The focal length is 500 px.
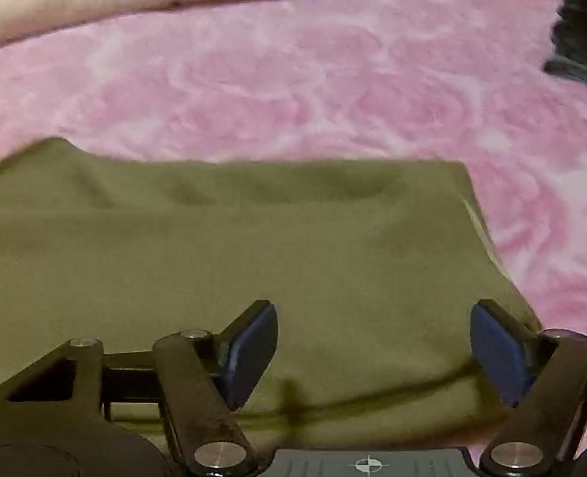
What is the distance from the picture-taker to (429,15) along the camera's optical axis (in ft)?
1.860

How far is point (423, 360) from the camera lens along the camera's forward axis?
0.587ft

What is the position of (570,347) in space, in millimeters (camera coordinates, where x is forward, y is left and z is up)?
(83, -51, -22)

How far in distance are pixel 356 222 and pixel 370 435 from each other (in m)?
0.107

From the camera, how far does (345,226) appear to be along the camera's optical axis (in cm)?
24.1

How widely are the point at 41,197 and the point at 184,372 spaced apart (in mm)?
257

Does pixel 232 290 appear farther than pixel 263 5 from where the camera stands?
No

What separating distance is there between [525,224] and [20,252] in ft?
0.937

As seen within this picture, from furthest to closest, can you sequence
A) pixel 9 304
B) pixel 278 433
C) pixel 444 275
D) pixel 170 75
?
pixel 170 75, pixel 9 304, pixel 444 275, pixel 278 433

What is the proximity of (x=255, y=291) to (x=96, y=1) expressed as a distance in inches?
24.53

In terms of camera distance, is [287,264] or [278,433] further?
[287,264]

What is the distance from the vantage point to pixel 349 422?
6.82 inches

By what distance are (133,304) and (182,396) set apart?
0.519ft

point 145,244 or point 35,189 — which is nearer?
point 145,244

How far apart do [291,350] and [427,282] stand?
62 mm

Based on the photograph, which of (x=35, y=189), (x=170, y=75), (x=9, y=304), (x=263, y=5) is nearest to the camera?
(x=9, y=304)

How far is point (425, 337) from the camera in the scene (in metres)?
0.185

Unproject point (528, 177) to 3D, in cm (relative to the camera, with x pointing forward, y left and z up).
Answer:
(29.3, -14.8, 3.7)

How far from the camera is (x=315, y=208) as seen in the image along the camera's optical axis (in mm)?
257

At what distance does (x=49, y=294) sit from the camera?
9.20 inches

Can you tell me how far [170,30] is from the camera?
0.598 meters

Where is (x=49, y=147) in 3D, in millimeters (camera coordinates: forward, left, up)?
(329, 178, 60)

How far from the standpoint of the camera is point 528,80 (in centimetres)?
40.7
